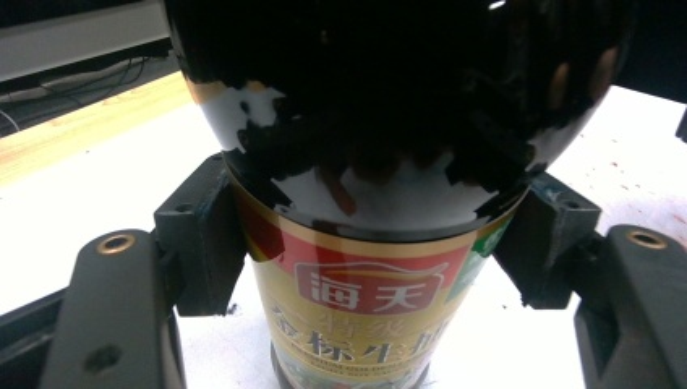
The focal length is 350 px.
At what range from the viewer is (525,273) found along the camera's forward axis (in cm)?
8.9

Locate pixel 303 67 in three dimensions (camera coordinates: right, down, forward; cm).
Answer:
(-0.5, -1.7, 4.6)

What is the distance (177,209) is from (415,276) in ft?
0.175

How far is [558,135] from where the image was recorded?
0.185 feet

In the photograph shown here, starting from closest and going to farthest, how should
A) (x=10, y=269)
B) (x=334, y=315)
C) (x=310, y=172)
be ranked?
(x=310, y=172) → (x=334, y=315) → (x=10, y=269)

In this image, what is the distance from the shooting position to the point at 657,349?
0.168ft

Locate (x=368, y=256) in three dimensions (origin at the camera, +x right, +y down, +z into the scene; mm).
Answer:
(5, 12, 69)

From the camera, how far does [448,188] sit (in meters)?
0.058

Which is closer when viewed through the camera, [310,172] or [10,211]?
[310,172]

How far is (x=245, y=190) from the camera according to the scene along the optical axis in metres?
0.071

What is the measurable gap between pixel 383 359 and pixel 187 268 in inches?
2.23

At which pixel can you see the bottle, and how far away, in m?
[365, 243], 0.067 m

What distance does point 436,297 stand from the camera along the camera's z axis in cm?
8.1

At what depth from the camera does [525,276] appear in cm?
8.9

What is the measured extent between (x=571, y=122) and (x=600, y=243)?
1.63 inches

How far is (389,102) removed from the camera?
0.048m

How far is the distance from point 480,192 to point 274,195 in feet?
0.121

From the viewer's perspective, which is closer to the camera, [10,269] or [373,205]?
[373,205]
